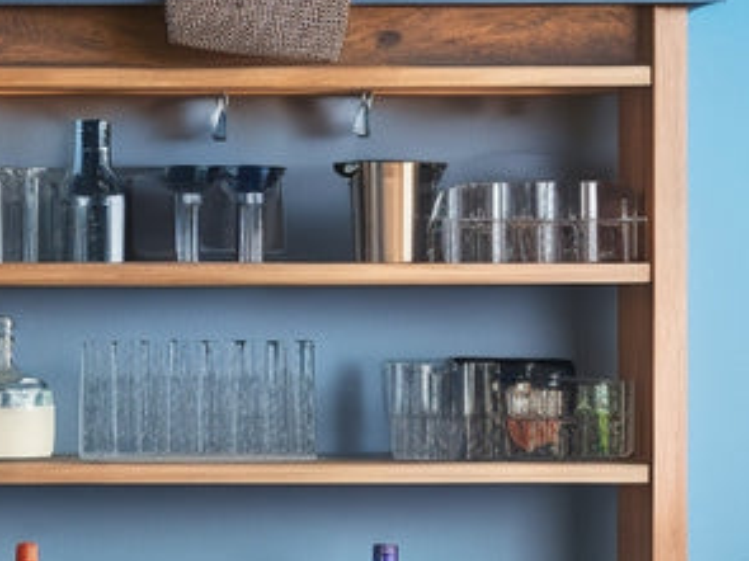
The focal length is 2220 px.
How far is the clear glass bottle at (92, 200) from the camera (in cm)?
322.9
